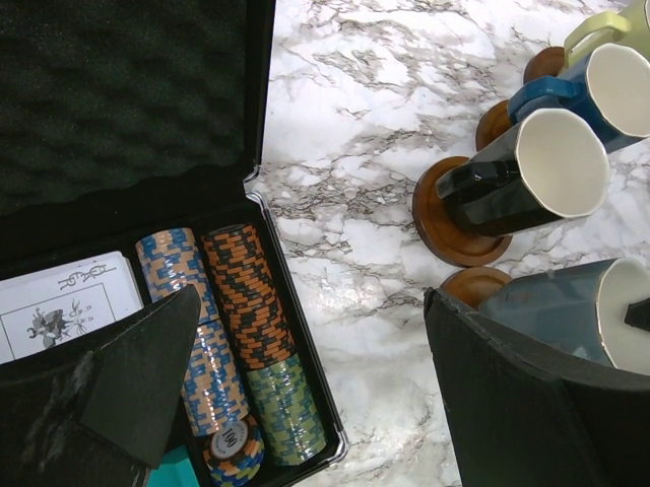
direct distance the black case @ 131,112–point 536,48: 47 cm.
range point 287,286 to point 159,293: 9 cm.
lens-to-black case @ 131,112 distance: 21 cm.
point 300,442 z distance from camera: 26 cm.
